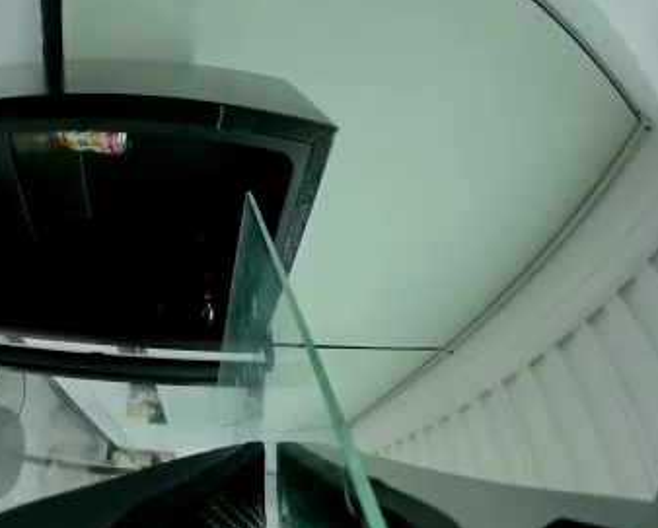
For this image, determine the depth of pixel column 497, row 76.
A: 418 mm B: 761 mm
B
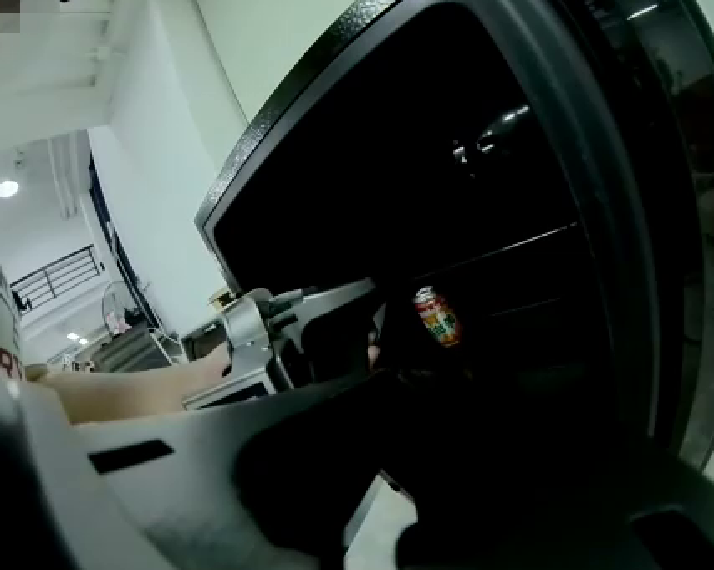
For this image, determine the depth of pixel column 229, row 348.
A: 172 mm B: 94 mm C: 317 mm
A
